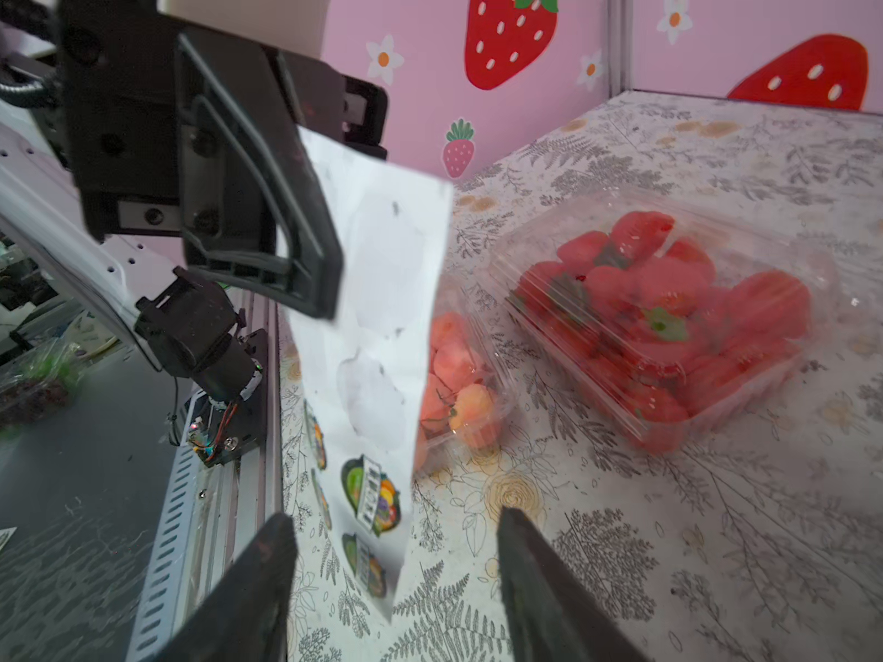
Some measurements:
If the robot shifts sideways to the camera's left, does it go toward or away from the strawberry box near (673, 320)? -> Away from.
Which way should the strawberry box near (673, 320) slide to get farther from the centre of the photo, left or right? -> Right.
